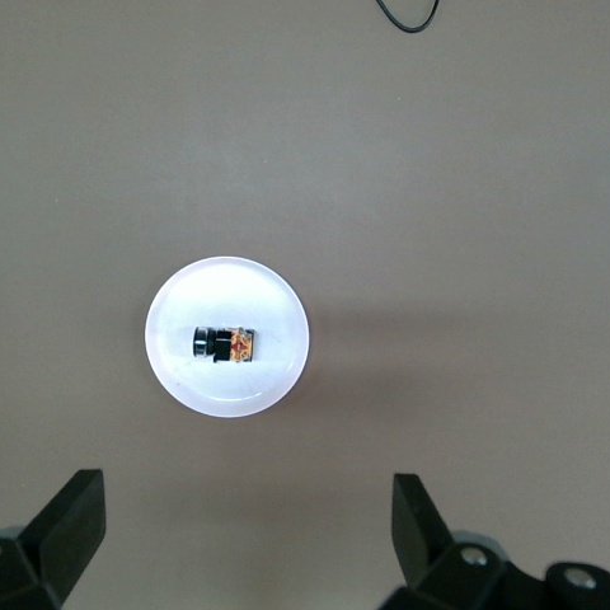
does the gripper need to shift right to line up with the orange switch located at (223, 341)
Nope
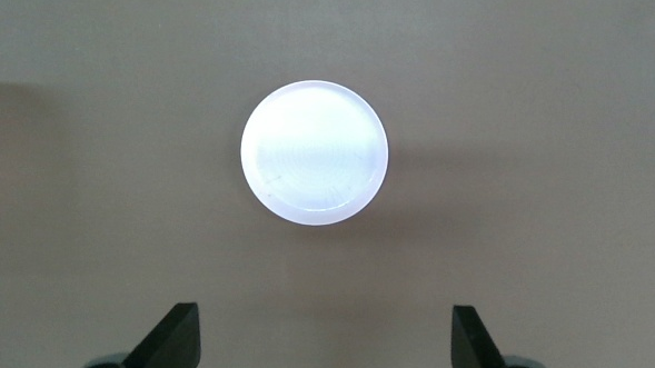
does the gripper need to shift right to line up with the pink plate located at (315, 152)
Nope
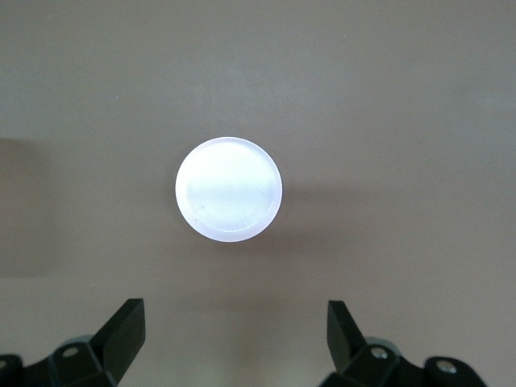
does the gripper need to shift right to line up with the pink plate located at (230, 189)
Nope
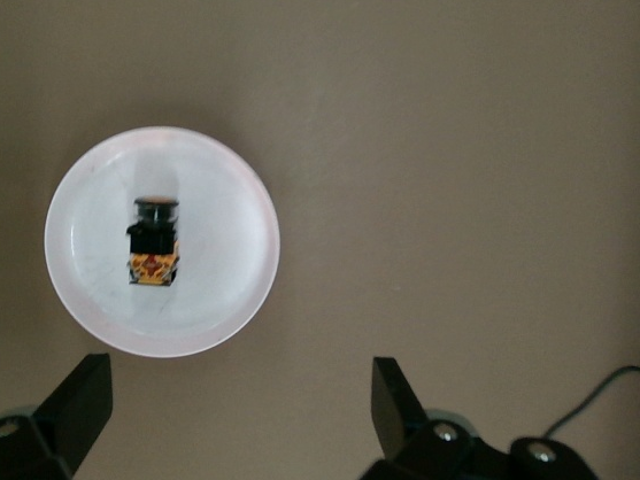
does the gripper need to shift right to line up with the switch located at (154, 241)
Nope
